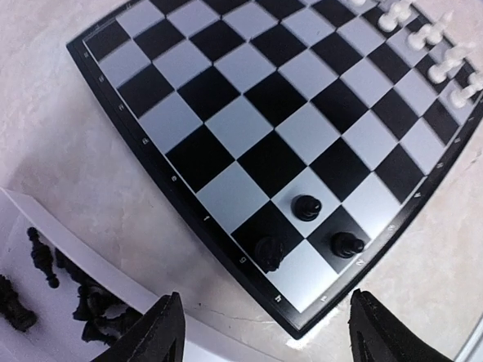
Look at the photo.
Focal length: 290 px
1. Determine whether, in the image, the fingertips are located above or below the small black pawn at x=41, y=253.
Below
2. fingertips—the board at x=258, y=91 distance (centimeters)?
Approx. 13.7 cm
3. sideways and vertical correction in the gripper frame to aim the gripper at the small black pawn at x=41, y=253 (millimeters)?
Left 152 mm; down 33 mm
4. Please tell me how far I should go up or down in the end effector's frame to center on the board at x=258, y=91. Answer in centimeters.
Up 4.9 cm
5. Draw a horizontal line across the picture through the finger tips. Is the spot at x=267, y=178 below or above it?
Above
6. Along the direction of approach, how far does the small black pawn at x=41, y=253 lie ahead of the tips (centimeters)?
Approx. 4.8 cm
